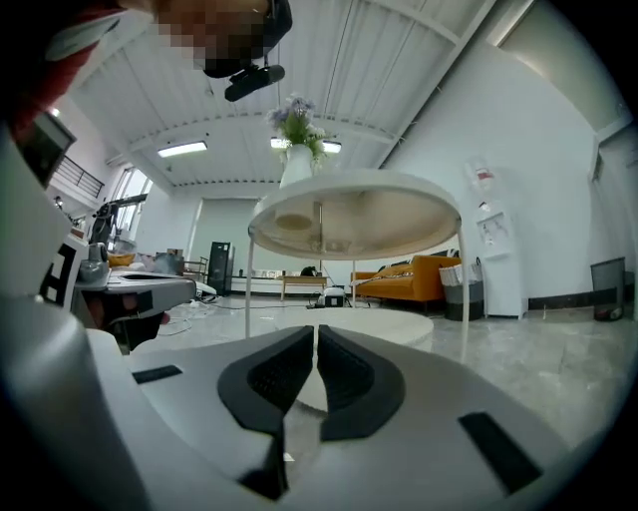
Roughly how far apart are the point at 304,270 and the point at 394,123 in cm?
341.1

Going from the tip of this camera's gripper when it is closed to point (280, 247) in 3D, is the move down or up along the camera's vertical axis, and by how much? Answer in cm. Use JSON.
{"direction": "up", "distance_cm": 7.6}

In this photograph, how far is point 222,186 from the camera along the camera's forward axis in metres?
3.547

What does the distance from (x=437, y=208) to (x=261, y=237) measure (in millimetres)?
417

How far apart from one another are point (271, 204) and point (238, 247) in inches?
147.76

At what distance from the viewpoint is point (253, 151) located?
261.0 centimetres

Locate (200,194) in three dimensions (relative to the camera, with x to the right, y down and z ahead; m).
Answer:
(-3.283, -1.667, 3.454)

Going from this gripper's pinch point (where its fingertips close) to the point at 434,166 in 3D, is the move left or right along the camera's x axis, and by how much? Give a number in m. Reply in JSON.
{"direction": "right", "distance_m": 1.533}

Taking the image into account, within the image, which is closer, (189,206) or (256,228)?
(256,228)

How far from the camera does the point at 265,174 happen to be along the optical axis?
3336mm

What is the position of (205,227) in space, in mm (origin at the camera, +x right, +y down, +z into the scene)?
(-2977, -706, 3447)

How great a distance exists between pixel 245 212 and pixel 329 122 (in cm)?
285.8

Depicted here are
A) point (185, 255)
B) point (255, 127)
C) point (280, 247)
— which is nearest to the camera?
point (280, 247)

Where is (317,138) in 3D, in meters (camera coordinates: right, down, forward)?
(-0.002, -0.340, 0.383)

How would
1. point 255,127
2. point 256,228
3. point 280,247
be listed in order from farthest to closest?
point 255,127 → point 280,247 → point 256,228

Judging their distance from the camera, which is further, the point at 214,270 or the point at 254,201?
the point at 254,201

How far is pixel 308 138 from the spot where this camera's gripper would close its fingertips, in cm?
47.5

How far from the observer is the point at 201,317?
3.282 ft

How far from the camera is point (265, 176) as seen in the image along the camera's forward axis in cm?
340.9

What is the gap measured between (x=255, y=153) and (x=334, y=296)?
3.123m

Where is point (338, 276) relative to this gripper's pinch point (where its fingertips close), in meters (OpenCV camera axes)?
(0.485, 0.498, 3.430)

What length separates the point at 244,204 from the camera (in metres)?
3.694

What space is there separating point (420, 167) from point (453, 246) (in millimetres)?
1253

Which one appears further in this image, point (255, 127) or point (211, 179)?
point (211, 179)

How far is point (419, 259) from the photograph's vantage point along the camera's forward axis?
1.176m

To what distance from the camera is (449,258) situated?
47.30 inches

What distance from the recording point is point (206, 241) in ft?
11.122
